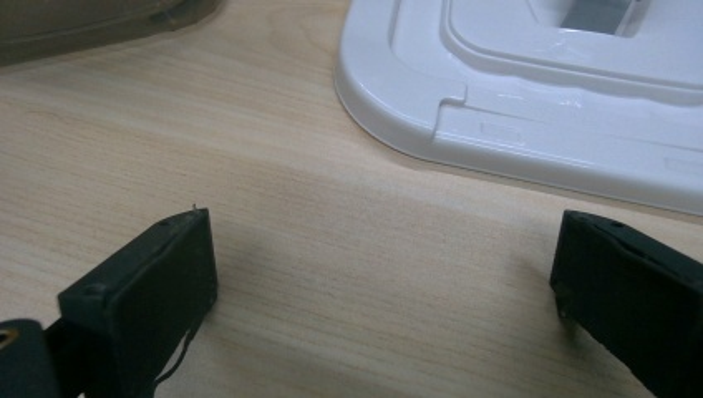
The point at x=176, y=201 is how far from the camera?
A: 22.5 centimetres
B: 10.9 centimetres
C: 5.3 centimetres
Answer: B
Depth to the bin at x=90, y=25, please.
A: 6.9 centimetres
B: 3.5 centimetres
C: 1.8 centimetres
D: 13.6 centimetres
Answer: D
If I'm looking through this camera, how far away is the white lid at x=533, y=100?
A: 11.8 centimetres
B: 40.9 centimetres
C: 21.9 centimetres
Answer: A
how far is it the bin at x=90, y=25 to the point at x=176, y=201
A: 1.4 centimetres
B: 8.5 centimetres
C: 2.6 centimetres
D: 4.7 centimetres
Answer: B
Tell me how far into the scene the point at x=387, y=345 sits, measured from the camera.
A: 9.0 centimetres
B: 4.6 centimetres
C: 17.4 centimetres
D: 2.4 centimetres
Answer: A
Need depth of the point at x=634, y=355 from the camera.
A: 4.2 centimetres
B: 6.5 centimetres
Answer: B
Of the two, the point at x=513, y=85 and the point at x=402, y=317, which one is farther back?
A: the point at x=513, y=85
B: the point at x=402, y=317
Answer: A
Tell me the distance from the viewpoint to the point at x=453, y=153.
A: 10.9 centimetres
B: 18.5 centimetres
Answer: A
